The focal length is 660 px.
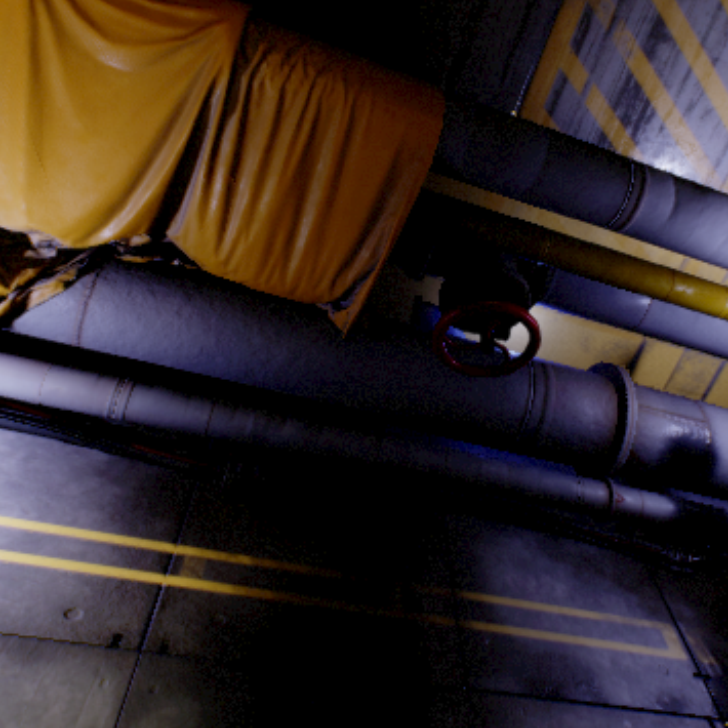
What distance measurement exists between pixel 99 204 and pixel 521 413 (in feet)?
9.85

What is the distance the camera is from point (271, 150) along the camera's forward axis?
12.3 ft

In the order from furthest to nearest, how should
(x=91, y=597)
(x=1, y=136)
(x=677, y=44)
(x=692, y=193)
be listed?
(x=677, y=44) > (x=692, y=193) > (x=1, y=136) > (x=91, y=597)

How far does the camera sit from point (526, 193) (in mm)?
3927

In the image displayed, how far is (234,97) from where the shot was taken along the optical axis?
11.8 feet

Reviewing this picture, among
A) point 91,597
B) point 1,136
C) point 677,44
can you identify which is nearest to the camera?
point 91,597

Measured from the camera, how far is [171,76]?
352 cm

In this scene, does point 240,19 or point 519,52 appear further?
point 519,52

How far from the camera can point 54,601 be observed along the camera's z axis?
323 cm

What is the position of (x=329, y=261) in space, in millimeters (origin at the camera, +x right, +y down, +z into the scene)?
(-200, -658, 4140)

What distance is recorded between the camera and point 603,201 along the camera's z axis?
3.90 m

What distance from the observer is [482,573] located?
4041mm

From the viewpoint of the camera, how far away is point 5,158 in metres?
3.69

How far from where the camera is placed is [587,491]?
4.53 metres

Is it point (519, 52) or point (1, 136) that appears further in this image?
point (519, 52)

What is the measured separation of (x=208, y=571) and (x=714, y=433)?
378 centimetres

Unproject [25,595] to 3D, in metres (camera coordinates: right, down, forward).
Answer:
(-1.42, 0.96, 3.23)

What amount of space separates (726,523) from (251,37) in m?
4.59

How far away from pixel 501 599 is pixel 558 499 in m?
0.91

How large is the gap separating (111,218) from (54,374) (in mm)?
933

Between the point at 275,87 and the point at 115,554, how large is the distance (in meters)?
2.51

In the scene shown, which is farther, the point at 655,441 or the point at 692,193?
the point at 655,441

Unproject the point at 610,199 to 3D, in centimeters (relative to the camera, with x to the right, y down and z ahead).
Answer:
(156, -104, 388)
